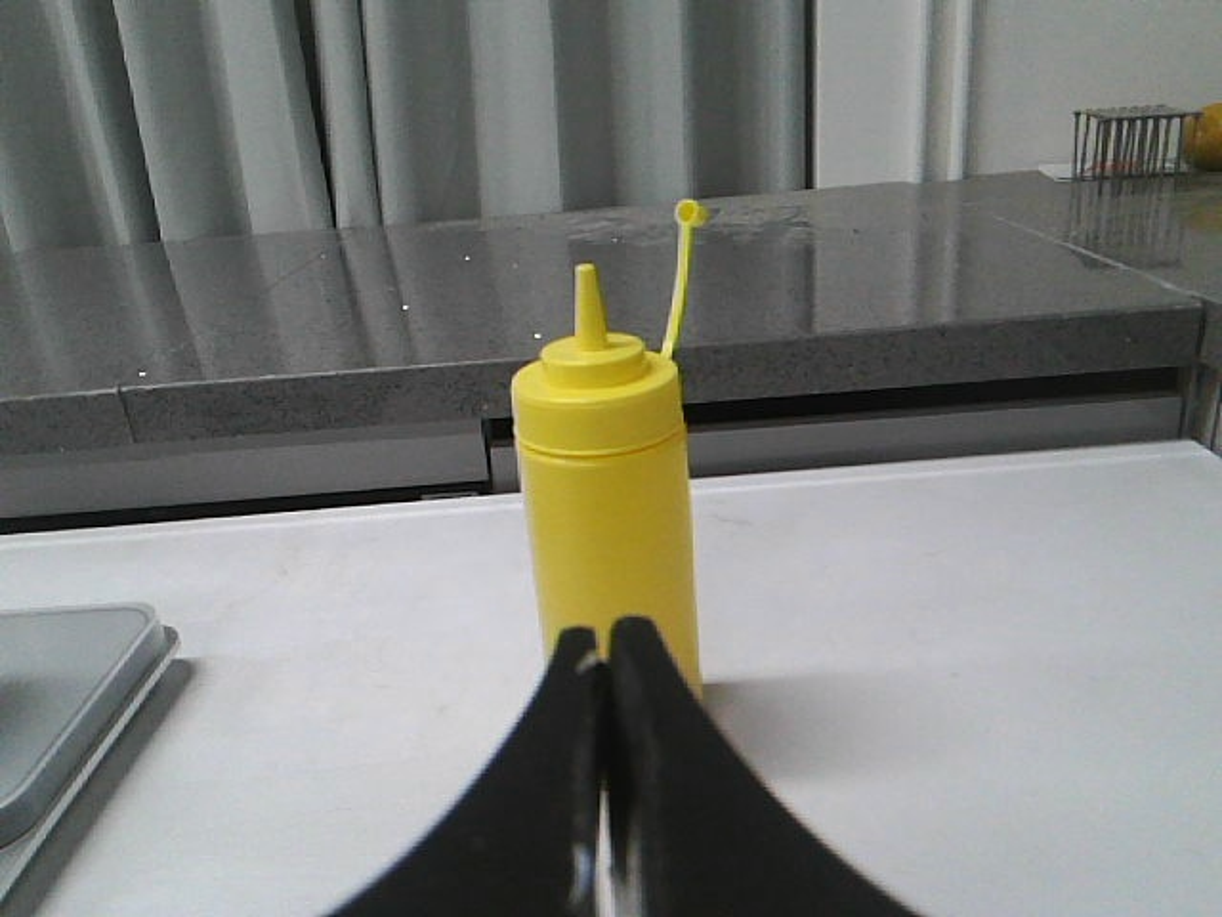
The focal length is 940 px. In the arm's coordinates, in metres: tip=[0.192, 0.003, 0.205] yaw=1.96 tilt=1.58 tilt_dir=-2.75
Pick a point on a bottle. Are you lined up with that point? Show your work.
Bottle: pixel (600, 434)
Where the gripper would land if lowered vertically: below the picture
Gap right in the picture ≈ -0.010 m
Gap up in the picture ≈ 0.197 m
Picture right, in the arm's axes = (cos(yaw), sin(yaw)) = (cos(1.96), sin(1.96)) = (-0.379, 0.925)
Picture up, in the arm's axes = (-sin(yaw), cos(yaw)) = (-0.925, -0.379)
Move = gap right × picture right + gap up × picture up = -0.010 × (-0.379, 0.925) + 0.197 × (-0.925, -0.379) = (-0.178, -0.084) m
Goal = tip + move = (0.192, 0.003) + (-0.178, -0.084) = (0.014, -0.081) m
Length of the move = √((-0.178)² + (-0.084)²) = 0.197 m
Lined up (within 0.02 m)? 0.197 ≥ 0.02, so no
